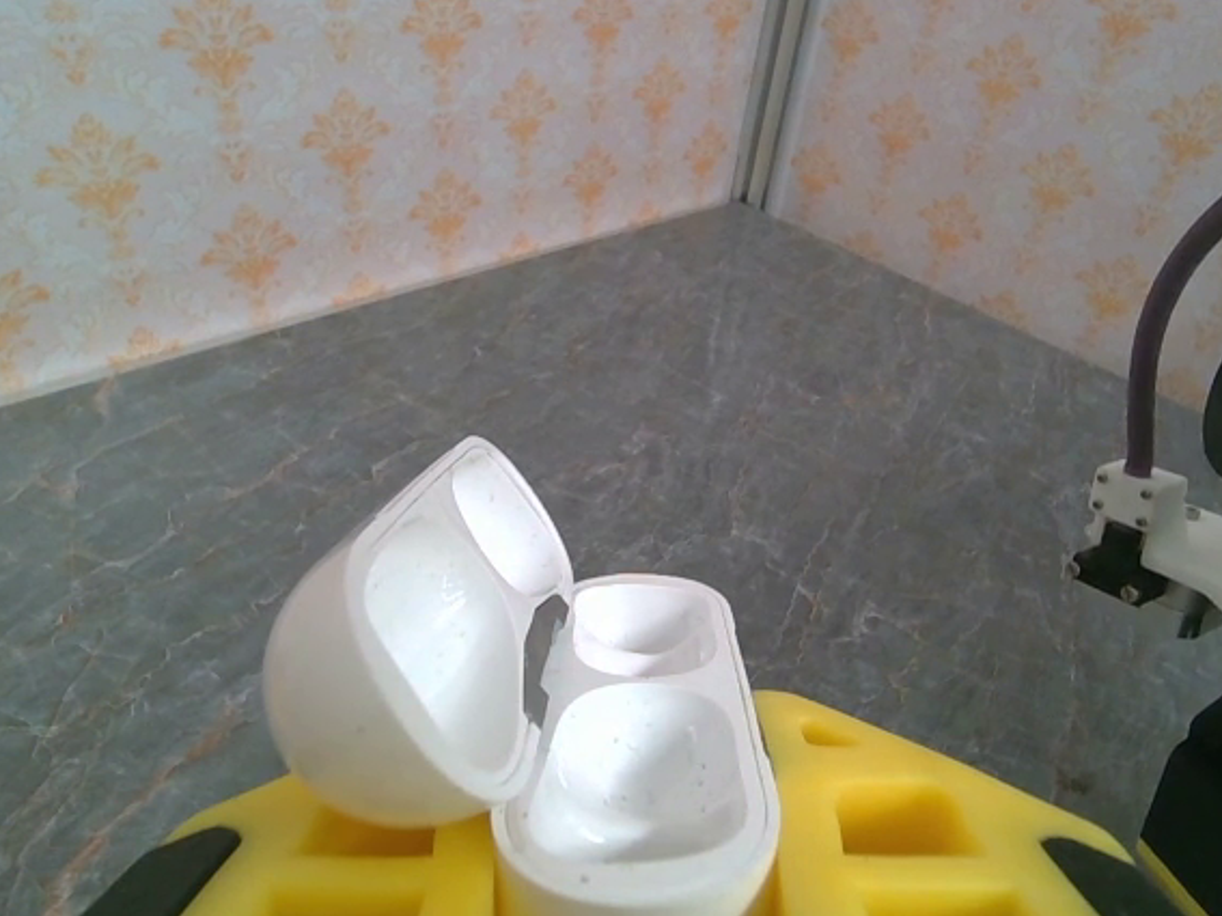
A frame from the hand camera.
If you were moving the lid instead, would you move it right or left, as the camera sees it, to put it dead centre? right
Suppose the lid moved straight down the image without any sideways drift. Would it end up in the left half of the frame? yes
